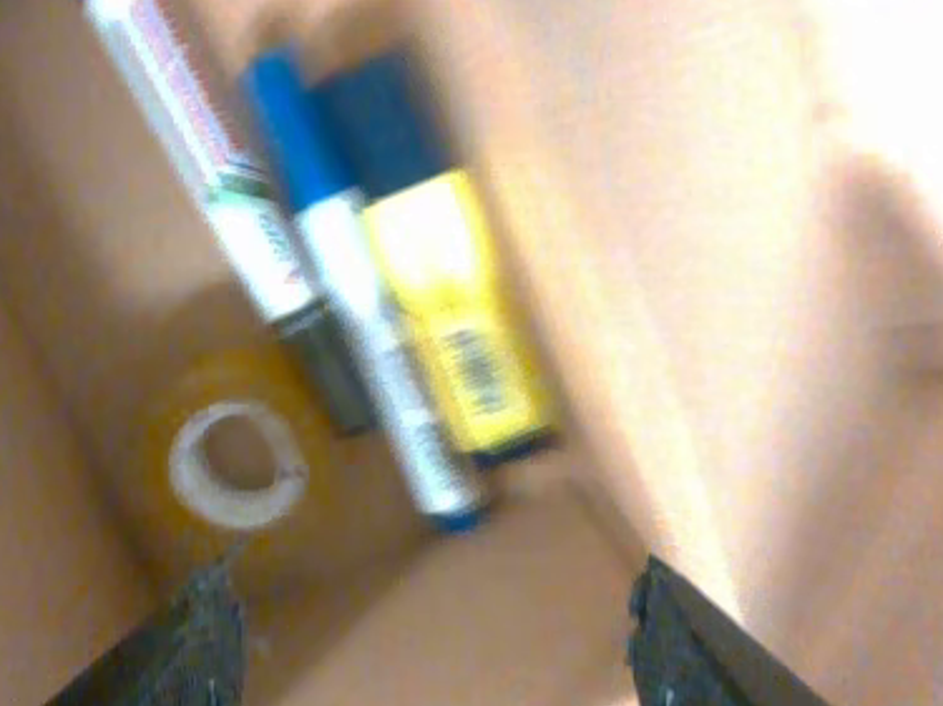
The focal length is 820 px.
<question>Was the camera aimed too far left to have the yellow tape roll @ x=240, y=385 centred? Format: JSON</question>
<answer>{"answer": "no"}</answer>
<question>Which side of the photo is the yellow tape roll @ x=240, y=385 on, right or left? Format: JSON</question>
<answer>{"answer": "left"}</answer>
